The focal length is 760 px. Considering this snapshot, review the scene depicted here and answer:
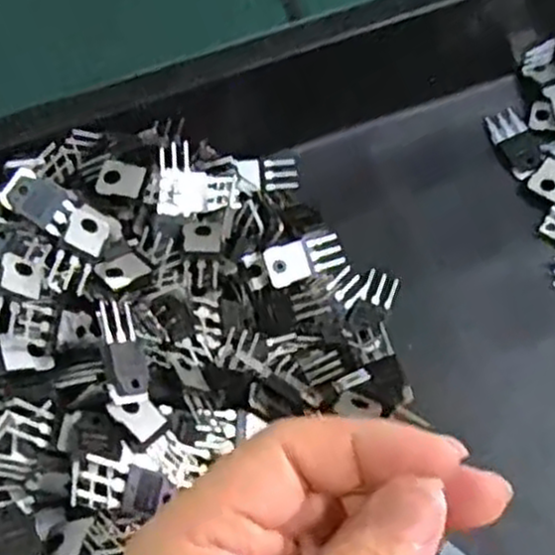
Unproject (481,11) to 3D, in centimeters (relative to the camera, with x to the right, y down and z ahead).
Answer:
(10.1, -13.3, 38.0)

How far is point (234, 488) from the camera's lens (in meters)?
0.190

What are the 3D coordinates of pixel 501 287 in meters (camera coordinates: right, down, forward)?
(0.098, 0.004, 0.344)

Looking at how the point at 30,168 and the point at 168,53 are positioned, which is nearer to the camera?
the point at 30,168

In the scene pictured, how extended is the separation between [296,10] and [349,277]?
154mm

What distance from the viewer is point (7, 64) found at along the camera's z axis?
39.2 centimetres

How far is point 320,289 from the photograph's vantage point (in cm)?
33.2

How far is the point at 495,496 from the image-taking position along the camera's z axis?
0.209 m

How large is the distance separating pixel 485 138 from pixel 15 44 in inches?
9.84

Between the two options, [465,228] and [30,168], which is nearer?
[30,168]

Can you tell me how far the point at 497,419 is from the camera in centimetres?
32.8

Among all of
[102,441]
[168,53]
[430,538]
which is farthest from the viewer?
[168,53]

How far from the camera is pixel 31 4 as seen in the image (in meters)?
0.409

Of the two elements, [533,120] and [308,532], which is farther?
[533,120]

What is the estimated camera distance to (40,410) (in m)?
0.252

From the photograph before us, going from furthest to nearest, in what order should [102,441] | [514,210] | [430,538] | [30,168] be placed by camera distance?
1. [514,210]
2. [30,168]
3. [102,441]
4. [430,538]

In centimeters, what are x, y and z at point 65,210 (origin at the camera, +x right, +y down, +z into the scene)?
(-7.9, -2.5, 28.0)

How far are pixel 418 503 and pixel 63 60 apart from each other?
30.4cm

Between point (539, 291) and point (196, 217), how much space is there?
154mm

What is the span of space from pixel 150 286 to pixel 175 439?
56mm

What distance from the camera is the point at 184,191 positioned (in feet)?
1.009

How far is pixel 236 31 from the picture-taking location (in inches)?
15.70
